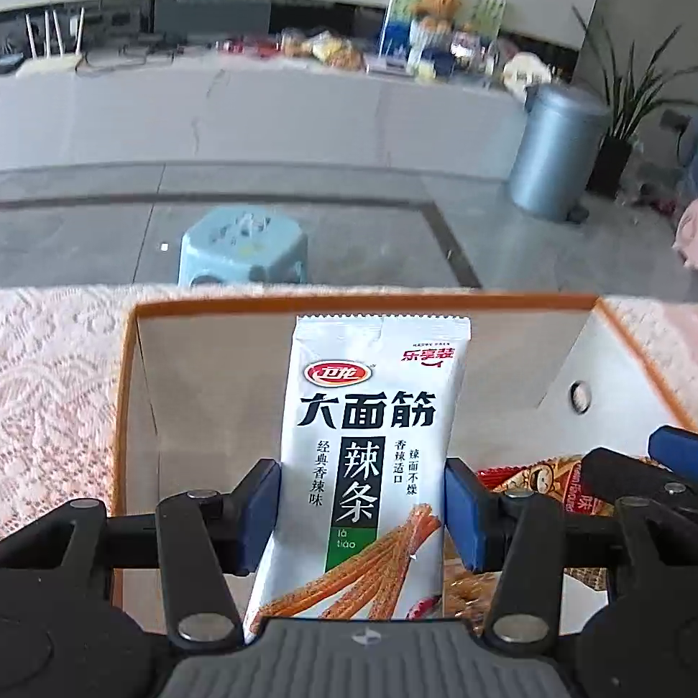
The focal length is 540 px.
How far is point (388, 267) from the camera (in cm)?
125.9
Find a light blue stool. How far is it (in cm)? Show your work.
Location: (245, 246)
Endpoints: (180, 246), (306, 243)
Size in the image = √((306 - 180)² + (246 - 243)²) = 126 px
True size ≈ 23.6 cm
Distance from the camera = focal length × true size / size in the image = 540 × 23.6 / 126 = 101.1 cm
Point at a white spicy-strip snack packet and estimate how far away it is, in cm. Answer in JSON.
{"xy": [371, 447], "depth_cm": 13.9}
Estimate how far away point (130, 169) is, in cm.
140.3
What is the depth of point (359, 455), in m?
0.138
